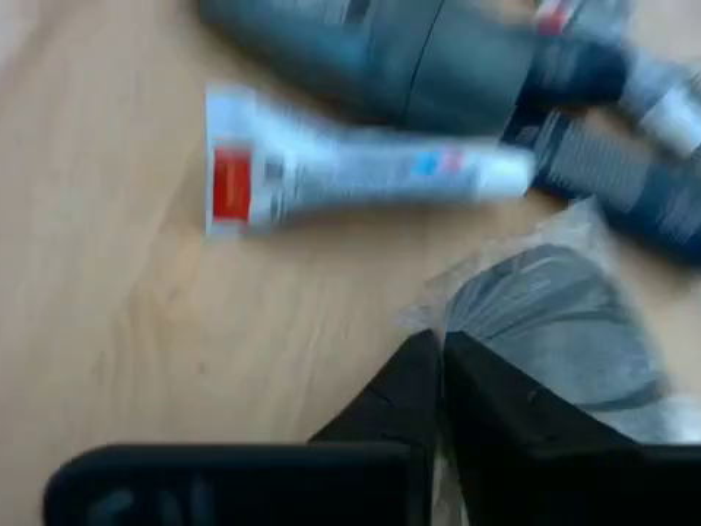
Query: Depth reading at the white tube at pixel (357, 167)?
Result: Approximately 126 millimeters.
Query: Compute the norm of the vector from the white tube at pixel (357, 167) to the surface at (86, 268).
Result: Approximately 71 millimeters.
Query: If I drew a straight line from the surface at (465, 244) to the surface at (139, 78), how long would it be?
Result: Approximately 114 millimeters.
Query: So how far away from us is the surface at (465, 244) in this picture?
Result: Approximately 162 millimeters.
